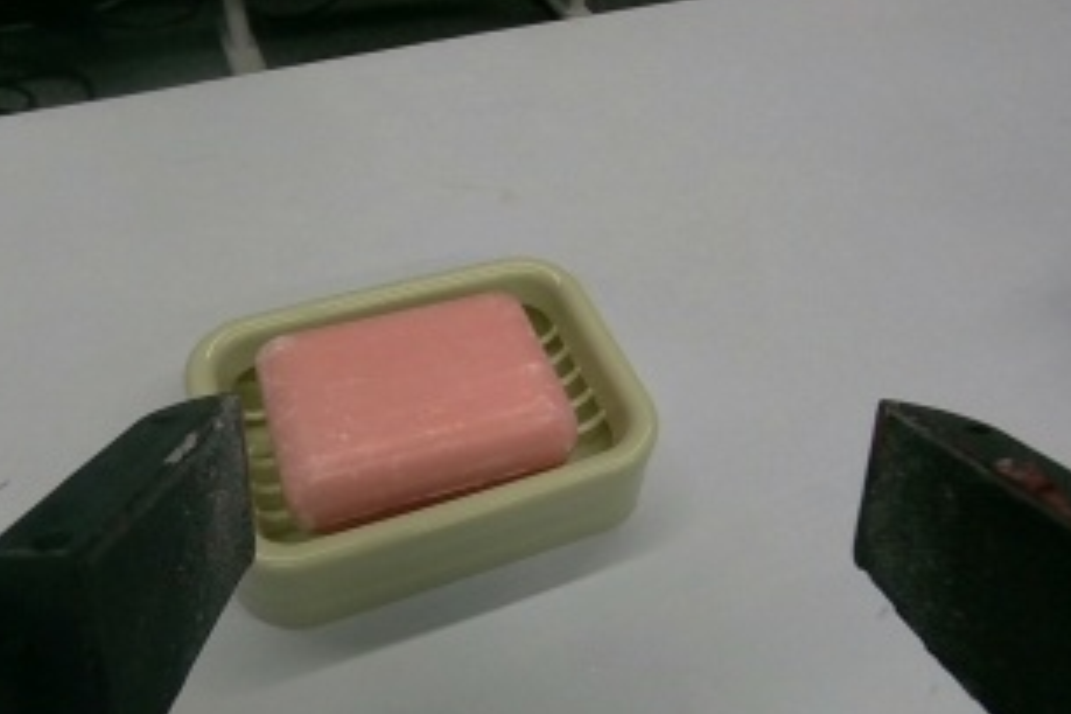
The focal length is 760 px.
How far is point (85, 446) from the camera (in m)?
0.232
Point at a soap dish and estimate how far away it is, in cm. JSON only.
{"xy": [323, 575], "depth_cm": 18.7}
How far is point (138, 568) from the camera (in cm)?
7.0
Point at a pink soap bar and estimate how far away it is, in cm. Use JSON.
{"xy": [414, 400], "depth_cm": 19.5}
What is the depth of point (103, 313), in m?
0.265
